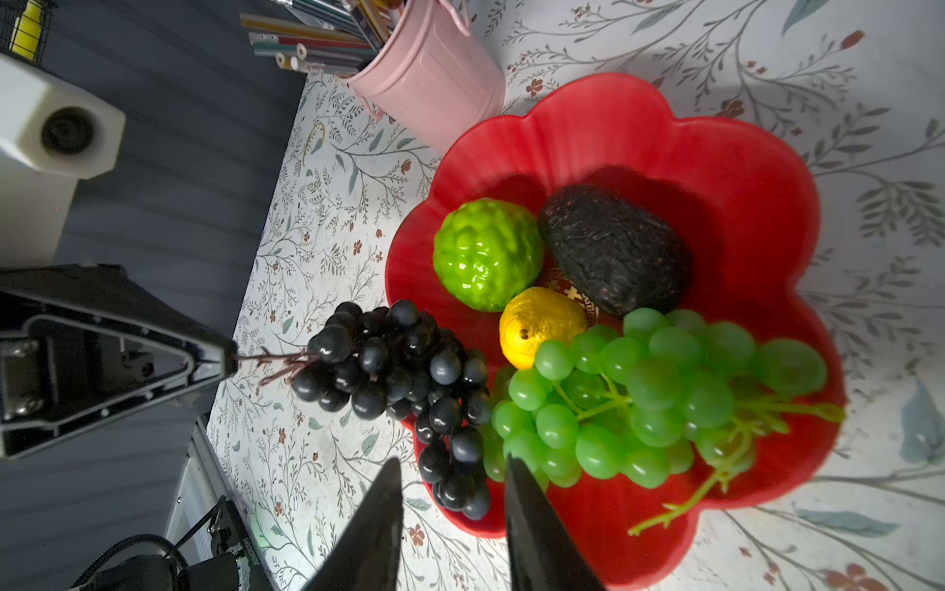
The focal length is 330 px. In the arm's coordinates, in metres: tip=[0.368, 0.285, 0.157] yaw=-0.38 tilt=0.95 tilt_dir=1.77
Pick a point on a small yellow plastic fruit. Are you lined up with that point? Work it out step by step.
Small yellow plastic fruit: at (543, 316)
Spot straight below the gripper: (545, 445)
Error right in the image ≈ -0.004 m
Error up in the image ≈ 0.059 m
Image right, in the arm's axes = (cos(yaw), sin(yaw)) = (cos(-0.38), sin(-0.38)) = (0.929, -0.371)
Image up, in the arm's axes = (-sin(yaw), cos(yaw)) = (0.371, 0.929)
Move = error right × image right + error up × image up = -0.004 × (0.929, -0.371) + 0.059 × (0.371, 0.929) = (0.018, 0.056) m
New position = tip + move = (0.368, 0.285) + (0.018, 0.056) = (0.386, 0.341) m
Distance to move = √(0.018² + 0.056²) = 0.059 m
Lined up (within 0.02 m)? 0.059 ≥ 0.02, so no
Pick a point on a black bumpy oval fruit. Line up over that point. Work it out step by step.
Black bumpy oval fruit: at (621, 255)
Spot straight below the gripper: (545, 445)
Error right in the image ≈ 0.039 m
Error up in the image ≈ 0.080 m
Image right, in the arm's axes = (cos(yaw), sin(yaw)) = (cos(-0.38), sin(-0.38)) = (0.929, -0.371)
Image up, in the arm's axes = (-sin(yaw), cos(yaw)) = (0.371, 0.929)
Move = error right × image right + error up × image up = 0.039 × (0.929, -0.371) + 0.080 × (0.371, 0.929) = (0.066, 0.060) m
New position = tip + move = (0.368, 0.285) + (0.066, 0.060) = (0.434, 0.345) m
Distance to move = √(0.066² + 0.060²) = 0.089 m
Lined up already (within 0.02 m)? 0.089 ≥ 0.02, so no
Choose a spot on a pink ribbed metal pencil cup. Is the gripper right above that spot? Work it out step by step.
Pink ribbed metal pencil cup: at (434, 79)
Spot straight below the gripper: (545, 445)
Error right in the image ≈ -0.063 m
Error up in the image ≈ 0.227 m
Image right, in the arm's axes = (cos(yaw), sin(yaw)) = (cos(-0.38), sin(-0.38)) = (0.929, -0.371)
Image up, in the arm's axes = (-sin(yaw), cos(yaw)) = (0.371, 0.929)
Move = error right × image right + error up × image up = -0.063 × (0.929, -0.371) + 0.227 × (0.371, 0.929) = (0.026, 0.234) m
New position = tip + move = (0.368, 0.285) + (0.026, 0.234) = (0.394, 0.519) m
Distance to move = √(0.026² + 0.234²) = 0.235 m
Lined up (within 0.02 m)? 0.235 ≥ 0.02, so no
